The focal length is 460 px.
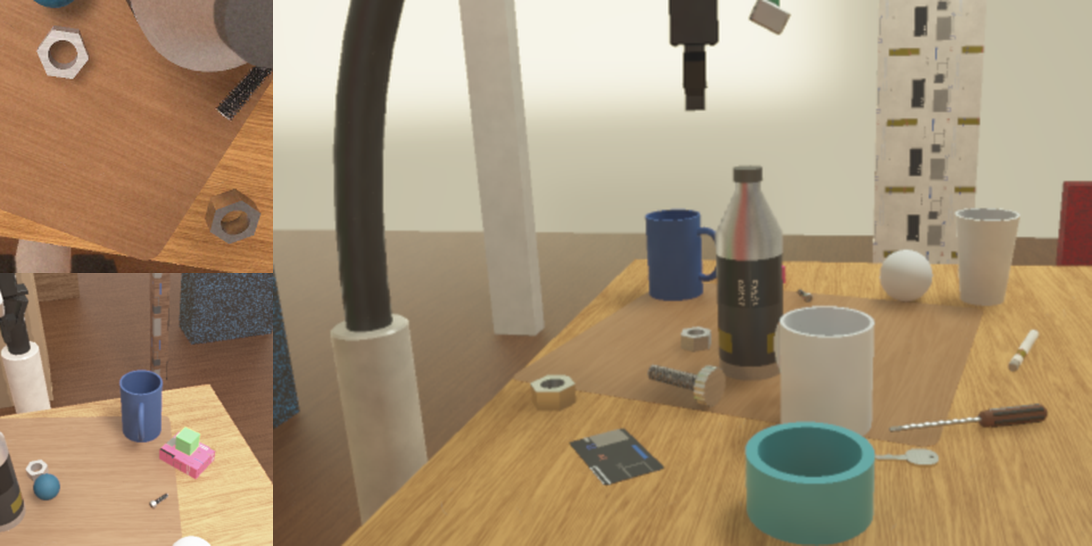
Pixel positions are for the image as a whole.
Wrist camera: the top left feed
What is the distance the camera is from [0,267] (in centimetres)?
8.8

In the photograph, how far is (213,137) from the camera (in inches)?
15.14

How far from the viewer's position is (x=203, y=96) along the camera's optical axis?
0.370m

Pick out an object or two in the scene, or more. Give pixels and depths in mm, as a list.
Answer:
- nut (63, 67): 338 mm
- bottle (249, 3): 131 mm

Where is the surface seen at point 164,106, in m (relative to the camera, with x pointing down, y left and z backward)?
(-0.023, -0.021, -0.370)

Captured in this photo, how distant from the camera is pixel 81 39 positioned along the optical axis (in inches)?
12.83

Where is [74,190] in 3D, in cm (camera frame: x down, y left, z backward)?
(4.7, 5.3, -39.2)

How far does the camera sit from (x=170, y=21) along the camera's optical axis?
0.175m

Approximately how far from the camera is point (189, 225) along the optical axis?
0.418 m

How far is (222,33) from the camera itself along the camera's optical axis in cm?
13.9

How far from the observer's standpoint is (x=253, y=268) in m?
0.444
